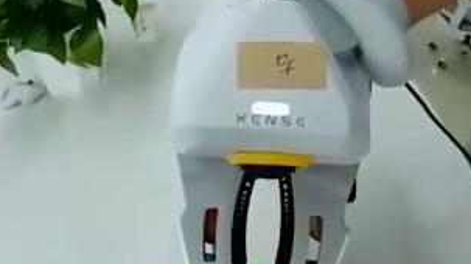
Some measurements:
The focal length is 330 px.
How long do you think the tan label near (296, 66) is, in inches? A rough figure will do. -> 1
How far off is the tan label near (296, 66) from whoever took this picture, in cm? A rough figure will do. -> 9
